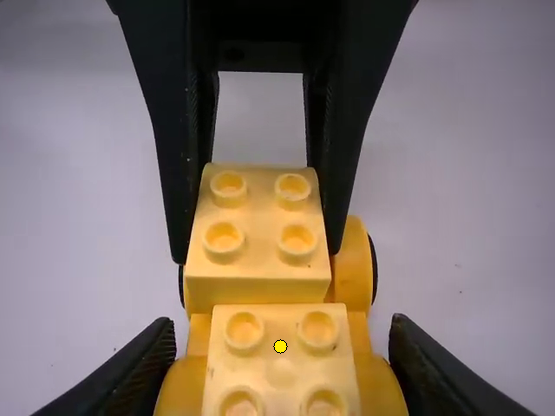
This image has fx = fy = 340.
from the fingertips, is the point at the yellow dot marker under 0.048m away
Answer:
yes
